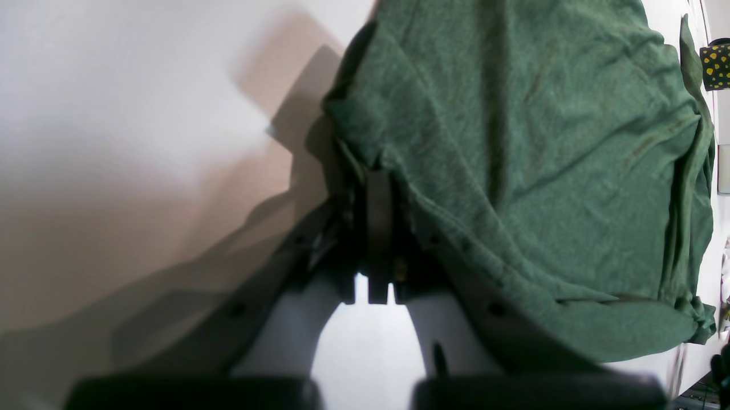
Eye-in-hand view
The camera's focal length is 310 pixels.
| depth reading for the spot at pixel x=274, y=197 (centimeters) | 12 |
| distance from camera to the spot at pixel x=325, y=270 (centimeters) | 9 |
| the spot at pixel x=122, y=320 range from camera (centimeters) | 10 |
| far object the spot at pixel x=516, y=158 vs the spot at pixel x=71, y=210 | spot at pixel x=516, y=158 |
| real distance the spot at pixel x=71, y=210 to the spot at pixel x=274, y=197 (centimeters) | 6 |
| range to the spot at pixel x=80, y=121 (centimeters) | 9 |
